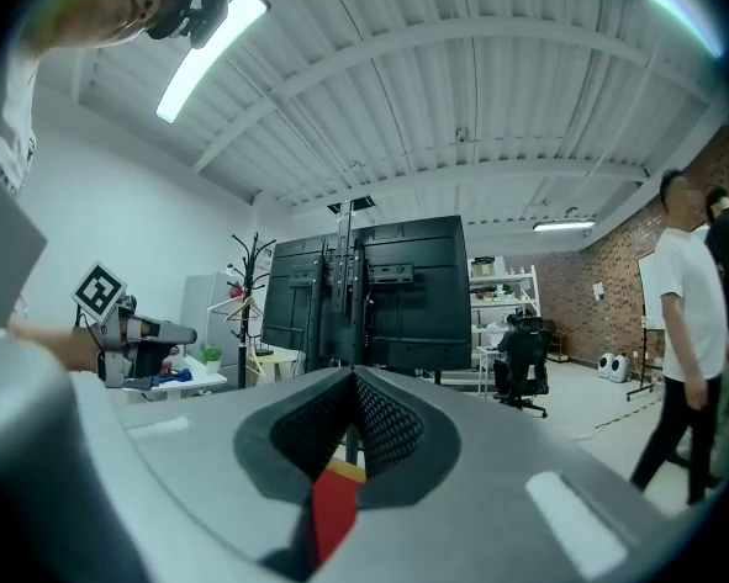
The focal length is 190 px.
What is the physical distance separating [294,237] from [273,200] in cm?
68.8

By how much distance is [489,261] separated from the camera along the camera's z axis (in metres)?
2.833

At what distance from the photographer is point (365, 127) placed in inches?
54.36

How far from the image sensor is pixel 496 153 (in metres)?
1.479

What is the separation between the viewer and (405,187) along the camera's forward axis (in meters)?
1.995

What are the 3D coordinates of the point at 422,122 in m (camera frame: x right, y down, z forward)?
(0.553, -1.537, 1.284)

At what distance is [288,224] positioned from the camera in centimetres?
271.5

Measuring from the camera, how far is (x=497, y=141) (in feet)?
4.295

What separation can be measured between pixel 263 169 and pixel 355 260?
2.101 metres

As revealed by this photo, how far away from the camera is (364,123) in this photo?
52.70 inches

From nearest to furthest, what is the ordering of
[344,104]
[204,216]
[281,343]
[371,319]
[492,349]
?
[371,319] < [281,343] < [344,104] < [204,216] < [492,349]

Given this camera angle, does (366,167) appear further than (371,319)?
Yes

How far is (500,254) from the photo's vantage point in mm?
3074

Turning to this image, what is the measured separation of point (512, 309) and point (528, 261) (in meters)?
1.036

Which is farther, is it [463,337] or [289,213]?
[289,213]

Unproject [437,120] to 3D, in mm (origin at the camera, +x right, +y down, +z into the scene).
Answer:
(684, -1540, 1235)

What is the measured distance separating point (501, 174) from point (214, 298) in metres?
3.138

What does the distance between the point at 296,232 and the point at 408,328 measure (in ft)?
9.102

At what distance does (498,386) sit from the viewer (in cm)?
195.4

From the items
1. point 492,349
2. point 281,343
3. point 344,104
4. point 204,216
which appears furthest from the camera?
point 492,349

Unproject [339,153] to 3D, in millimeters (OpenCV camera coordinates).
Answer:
(-260, -1497, 1700)

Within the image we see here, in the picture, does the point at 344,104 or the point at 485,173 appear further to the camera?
the point at 485,173

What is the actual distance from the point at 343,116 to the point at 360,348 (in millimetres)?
1874
